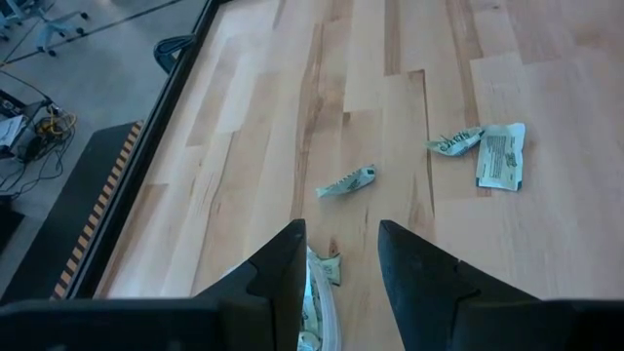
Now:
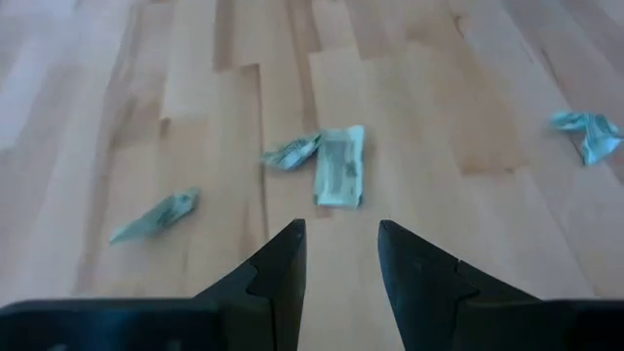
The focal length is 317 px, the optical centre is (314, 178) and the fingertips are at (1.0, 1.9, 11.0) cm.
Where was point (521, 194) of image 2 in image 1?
out of view
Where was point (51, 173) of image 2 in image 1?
[265, 148]
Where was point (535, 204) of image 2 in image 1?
out of view
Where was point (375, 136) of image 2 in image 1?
[536, 133]
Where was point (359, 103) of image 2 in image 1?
[520, 104]
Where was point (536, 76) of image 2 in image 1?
out of view
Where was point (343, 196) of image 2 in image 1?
[503, 181]
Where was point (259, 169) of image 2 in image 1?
[426, 153]
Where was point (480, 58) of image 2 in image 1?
out of view
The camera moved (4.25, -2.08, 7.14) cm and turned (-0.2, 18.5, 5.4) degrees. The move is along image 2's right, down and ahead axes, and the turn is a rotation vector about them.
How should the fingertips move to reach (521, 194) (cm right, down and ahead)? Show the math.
In image 1: out of view, so can't triangulate
Estimated depth ≈ 19.5 cm
Right of the camera = (x - centre x) * depth / focal length = (521 - 314) * 19.5 / 317 = 12.7 cm
Down from the camera = (y - centre y) * depth / focal length = (194 - 178) * 19.5 / 317 = 1.0 cm
From the fingertips = (right, down, depth) - fingertips = (12.7, 1.0, 19.5) - (1.0, 1.9, 11.0) = (11.7, -0.9, 8.5) cm
Between the fingers? no
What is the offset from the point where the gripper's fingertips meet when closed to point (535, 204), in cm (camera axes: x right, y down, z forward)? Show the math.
In image 1: out of view, so can't triangulate
Estimated depth ≈ 19.1 cm
Right of the camera ≈ 13.5 cm
Down from the camera ≈ 1.6 cm
From the fingertips = (right, down, depth) - fingertips = (13.5, 1.6, 19.1) - (1.0, 1.9, 11.0) = (12.5, -0.3, 8.1) cm
Between the fingers? no
